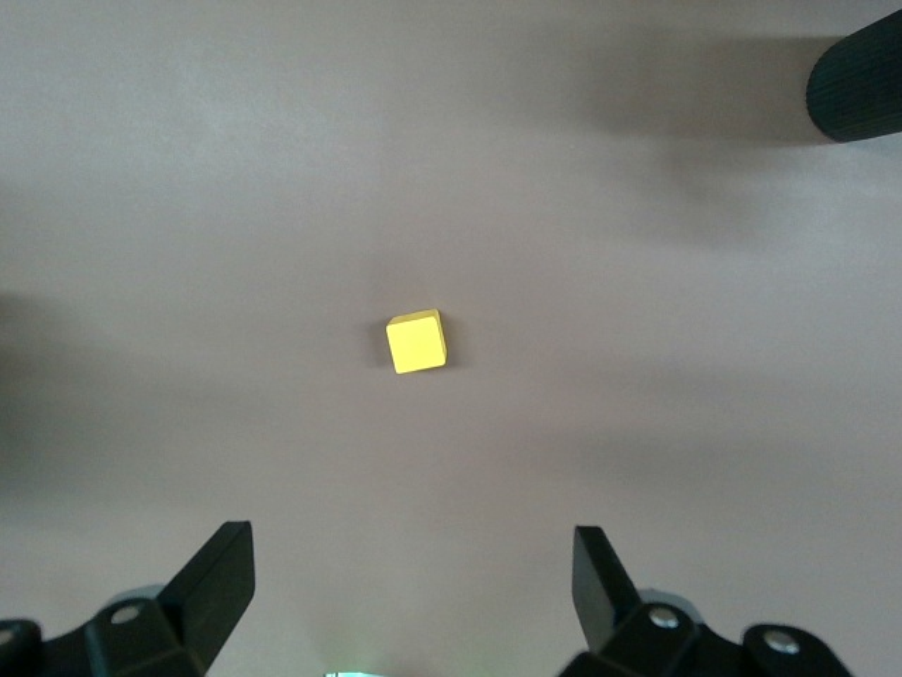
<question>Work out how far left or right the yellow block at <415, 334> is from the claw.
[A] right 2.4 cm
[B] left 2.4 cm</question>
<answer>[B]</answer>
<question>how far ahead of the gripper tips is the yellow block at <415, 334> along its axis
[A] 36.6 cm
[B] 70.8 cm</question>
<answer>[A]</answer>
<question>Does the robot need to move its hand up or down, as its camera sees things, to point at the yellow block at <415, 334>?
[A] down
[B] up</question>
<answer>[B]</answer>
